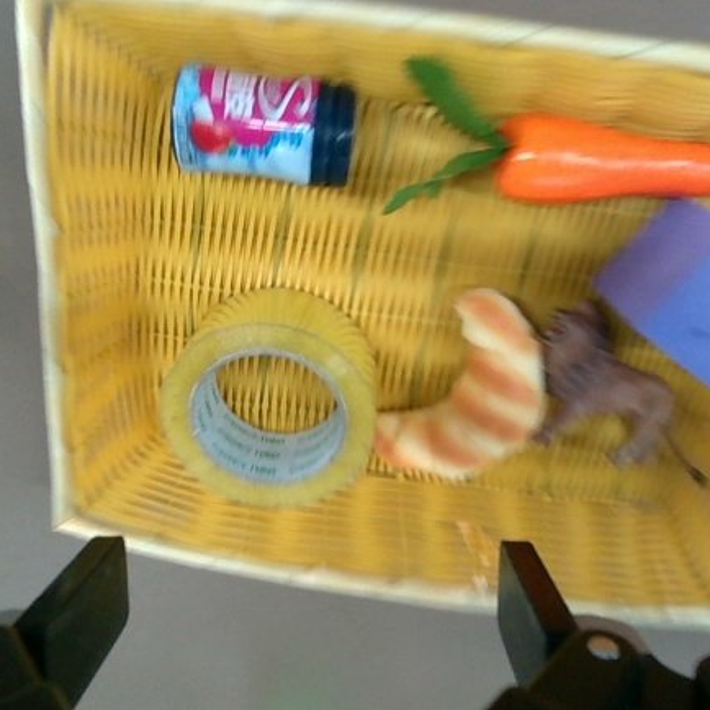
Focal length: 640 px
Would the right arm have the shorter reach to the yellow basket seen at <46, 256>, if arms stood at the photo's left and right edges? no
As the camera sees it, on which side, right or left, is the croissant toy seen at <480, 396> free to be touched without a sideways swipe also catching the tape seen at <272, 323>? right
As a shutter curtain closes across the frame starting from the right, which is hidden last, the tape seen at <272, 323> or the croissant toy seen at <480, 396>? the tape
